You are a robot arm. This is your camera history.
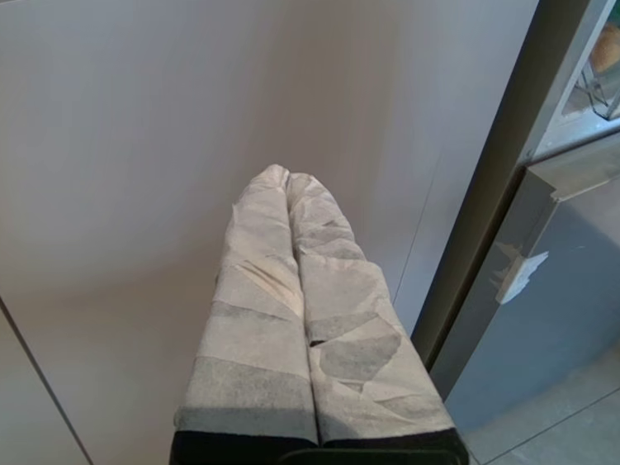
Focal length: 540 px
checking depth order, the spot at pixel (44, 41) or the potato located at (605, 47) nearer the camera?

The spot at pixel (44, 41) sits closer.

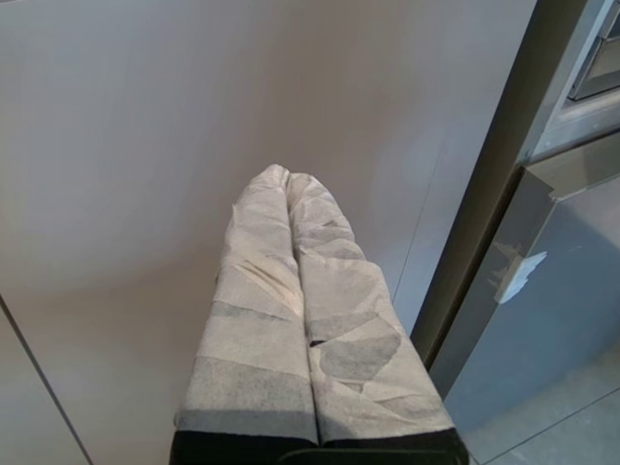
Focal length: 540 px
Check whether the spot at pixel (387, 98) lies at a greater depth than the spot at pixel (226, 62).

yes

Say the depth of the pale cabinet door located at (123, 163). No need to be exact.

Roughly 399 millimetres from the viewpoint.

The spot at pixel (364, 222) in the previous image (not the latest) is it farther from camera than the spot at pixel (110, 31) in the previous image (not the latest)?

yes

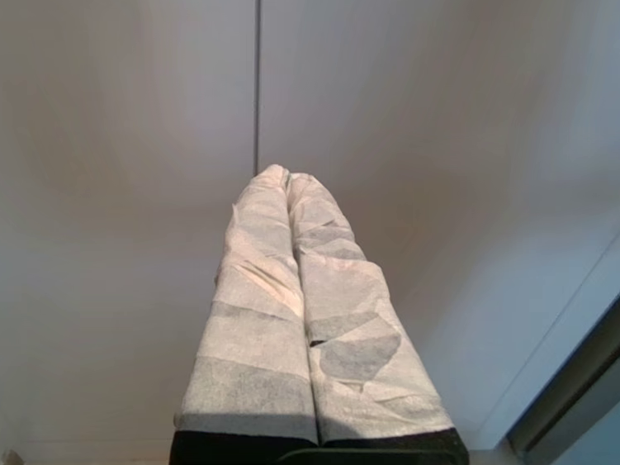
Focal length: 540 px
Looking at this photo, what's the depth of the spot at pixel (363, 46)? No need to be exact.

I'd estimate 434 millimetres.

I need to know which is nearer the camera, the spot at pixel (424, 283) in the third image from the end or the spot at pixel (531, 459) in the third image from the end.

Going with the spot at pixel (424, 283) in the third image from the end.

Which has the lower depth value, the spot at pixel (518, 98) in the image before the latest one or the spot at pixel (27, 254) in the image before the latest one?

The spot at pixel (27, 254) in the image before the latest one is the nearer one.

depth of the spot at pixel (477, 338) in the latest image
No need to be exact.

I'd say 894 millimetres.

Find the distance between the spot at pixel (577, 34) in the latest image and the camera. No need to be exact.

About 491 millimetres.

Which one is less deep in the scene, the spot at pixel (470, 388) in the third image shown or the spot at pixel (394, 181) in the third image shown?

Looks like the spot at pixel (394, 181) in the third image shown.

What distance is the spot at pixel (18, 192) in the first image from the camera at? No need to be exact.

Depth: 366 millimetres.

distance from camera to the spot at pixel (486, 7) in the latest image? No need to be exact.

The camera is 470 millimetres from the spot at pixel (486, 7) in the latest image.

